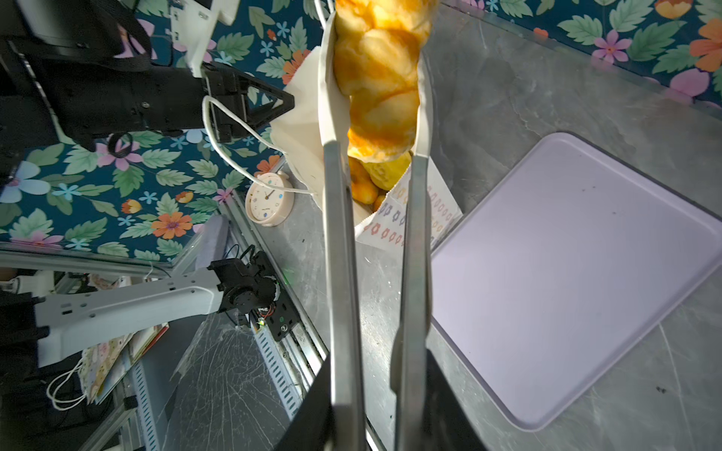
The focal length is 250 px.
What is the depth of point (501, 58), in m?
0.528
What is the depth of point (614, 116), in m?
0.425
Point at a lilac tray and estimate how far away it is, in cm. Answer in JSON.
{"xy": [580, 251], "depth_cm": 39.2}
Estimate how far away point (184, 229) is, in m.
0.715
